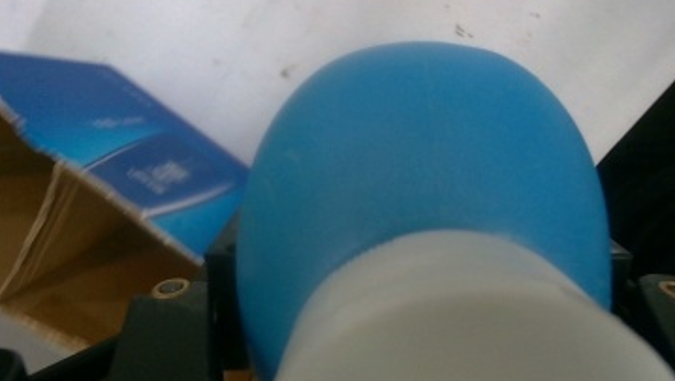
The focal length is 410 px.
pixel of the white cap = x=465, y=340
